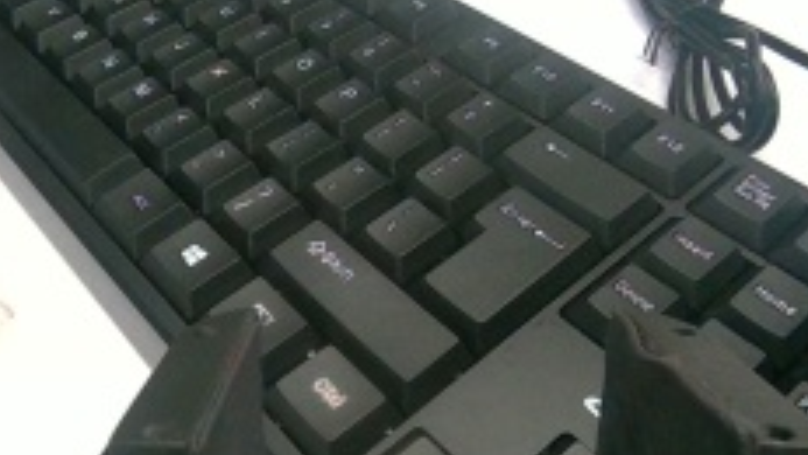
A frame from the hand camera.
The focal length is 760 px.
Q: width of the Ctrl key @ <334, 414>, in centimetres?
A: 2.1 cm.
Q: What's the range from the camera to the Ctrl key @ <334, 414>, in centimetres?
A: 14.0 cm.
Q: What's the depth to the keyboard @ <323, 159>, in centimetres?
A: 18.1 cm.
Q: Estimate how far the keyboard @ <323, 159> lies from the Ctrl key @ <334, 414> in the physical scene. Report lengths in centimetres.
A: 6.9 cm.
